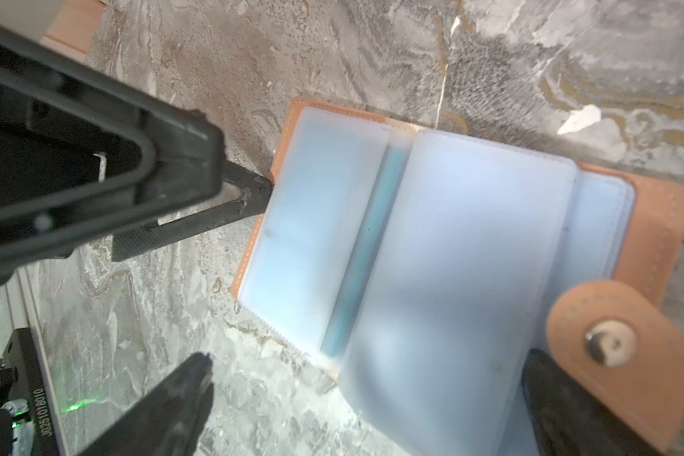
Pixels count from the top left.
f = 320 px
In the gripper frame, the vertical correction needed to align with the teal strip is 0.8cm up.
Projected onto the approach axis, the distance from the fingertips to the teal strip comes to 3.7cm.
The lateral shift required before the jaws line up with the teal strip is 0.4cm to the left.
